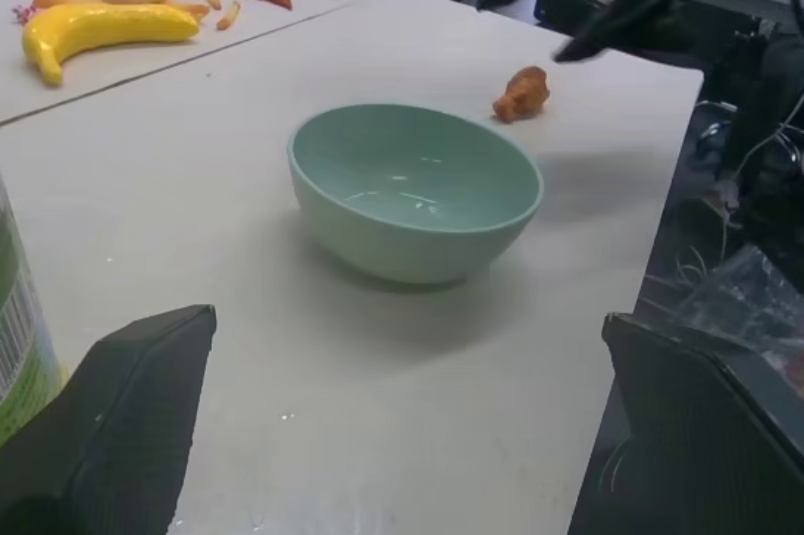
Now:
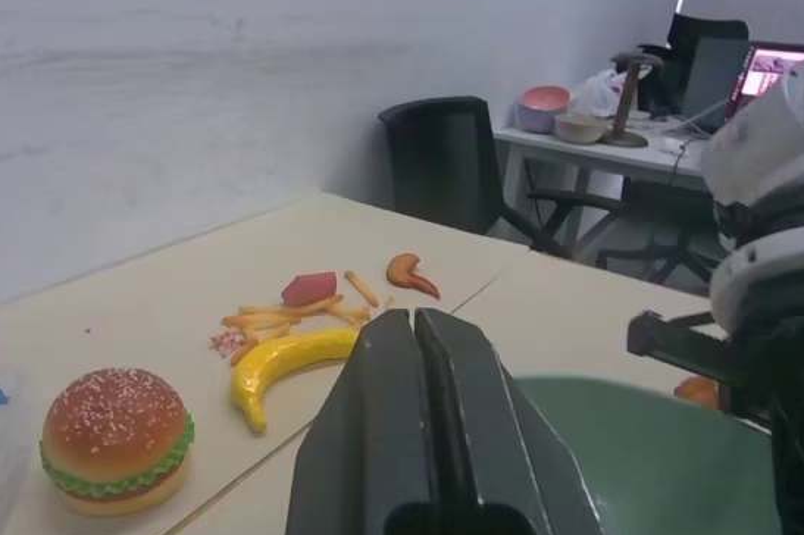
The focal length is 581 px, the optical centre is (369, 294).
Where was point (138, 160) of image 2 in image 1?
out of view
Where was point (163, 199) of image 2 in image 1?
out of view
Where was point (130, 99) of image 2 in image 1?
out of view
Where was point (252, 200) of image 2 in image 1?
out of view
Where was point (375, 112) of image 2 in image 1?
out of view
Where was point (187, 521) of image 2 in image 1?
out of view
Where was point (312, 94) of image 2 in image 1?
out of view
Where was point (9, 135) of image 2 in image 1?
out of view
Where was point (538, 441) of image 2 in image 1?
on the gripper
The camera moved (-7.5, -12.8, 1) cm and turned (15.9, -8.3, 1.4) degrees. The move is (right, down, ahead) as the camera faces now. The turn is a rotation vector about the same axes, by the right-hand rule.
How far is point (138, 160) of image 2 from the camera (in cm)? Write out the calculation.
Match in image 1: out of view, so can't triangulate
Depth ≈ 71.7 cm
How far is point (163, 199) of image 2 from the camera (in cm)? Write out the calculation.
Match in image 1: out of view, so can't triangulate
Depth ≈ 75.9 cm
